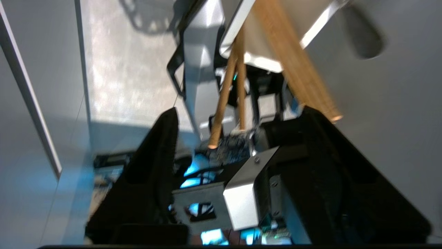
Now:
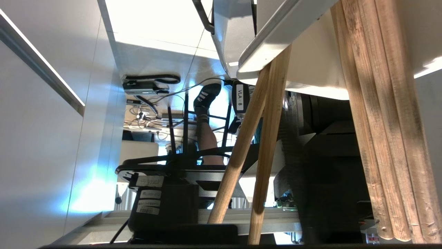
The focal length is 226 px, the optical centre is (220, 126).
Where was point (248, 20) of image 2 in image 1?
[213, 86]
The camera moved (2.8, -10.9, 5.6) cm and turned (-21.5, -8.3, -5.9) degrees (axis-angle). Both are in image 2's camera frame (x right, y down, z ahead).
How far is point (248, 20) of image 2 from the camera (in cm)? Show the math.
Same point in image 1: (213, 86)
Lens distortion: small
Corrected for the turn = (213, 86) rotated by (21.5, 8.3, 5.9) degrees = (257, -12)
Shift in y = -12 - 20 = -32 px
Pixels from centre = -12 - 126 = -138 px
Depth = (focal length * move down - pixels from centre * move ahead) / shift = (226 * (-10.9) - (-138) * 5.6) / (-32) = (-2463.4 - (-772.8)) / (-32) = -1690.6 / (-32) = 52.8 cm
